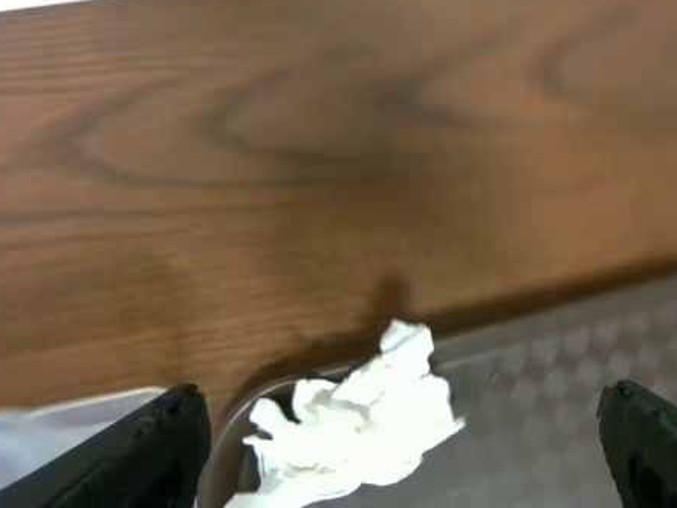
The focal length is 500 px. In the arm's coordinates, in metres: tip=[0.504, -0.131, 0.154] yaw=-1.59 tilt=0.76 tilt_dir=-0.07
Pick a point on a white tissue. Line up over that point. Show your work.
White tissue: at (375, 418)
Going straight down, the gripper lands at: (381, 398)
Gap right in the image ≈ -0.003 m
Gap up in the image ≈ -0.009 m
Image right, in the arm's axes = (cos(yaw), sin(yaw)) = (cos(-1.59), sin(-1.59)) = (-0.019, -1.000)
Image up, in the arm's axes = (-sin(yaw), cos(yaw)) = (1.000, -0.019)
Move = gap right × image right + gap up × image up = -0.003 × (-0.019, -1.000) + (-0.009) × (1.000, -0.019) = (-0.009, 0.003) m
New position = tip + move = (0.504, -0.131) + (-0.009, 0.003) = (0.495, -0.128) m
Distance to move = √((-0.009)² + 0.003²) = 0.009 m
Already lined up (within 0.02 m)? 0.009 < 0.02, so yes
